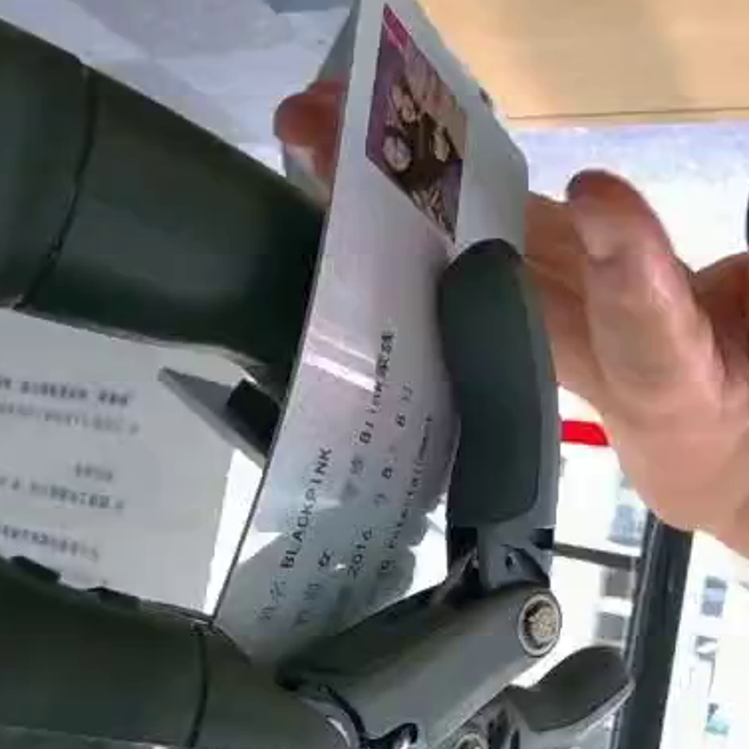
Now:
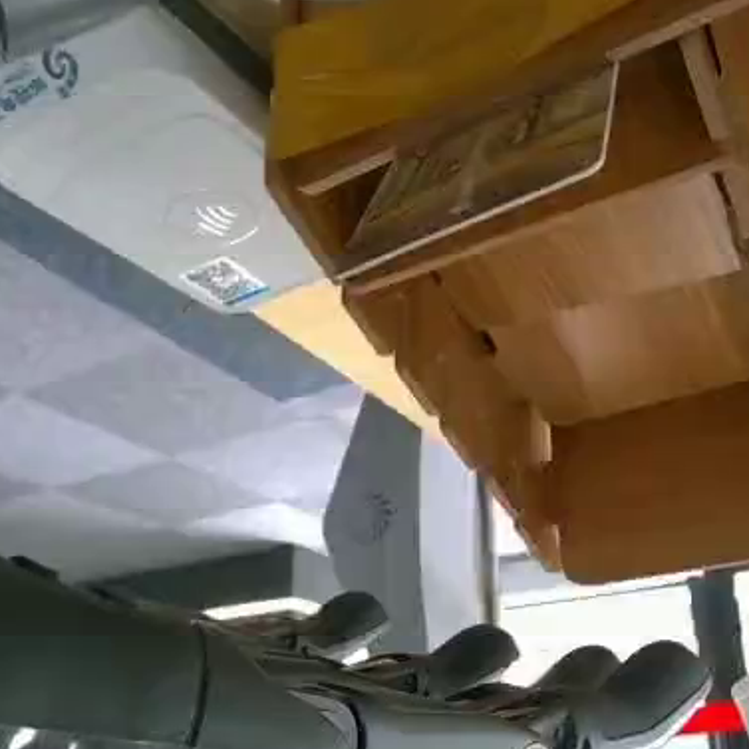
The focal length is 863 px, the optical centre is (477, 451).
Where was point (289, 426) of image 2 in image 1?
[279, 47]
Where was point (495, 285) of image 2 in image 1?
out of view
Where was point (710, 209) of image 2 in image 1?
out of view
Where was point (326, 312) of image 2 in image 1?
out of view
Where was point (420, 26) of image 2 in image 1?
out of view
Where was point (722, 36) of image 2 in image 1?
out of view
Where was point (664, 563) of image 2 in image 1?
out of view
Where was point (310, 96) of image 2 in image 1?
out of view
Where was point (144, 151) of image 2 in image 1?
out of view
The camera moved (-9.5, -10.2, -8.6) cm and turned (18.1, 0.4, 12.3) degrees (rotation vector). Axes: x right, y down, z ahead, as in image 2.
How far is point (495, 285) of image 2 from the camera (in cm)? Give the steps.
Same point in image 1: out of view, so can't triangulate
Estimated depth: about 27.2 cm
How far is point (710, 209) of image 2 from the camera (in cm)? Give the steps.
Same point in image 1: out of view, so can't triangulate
Estimated depth: about 22.0 cm
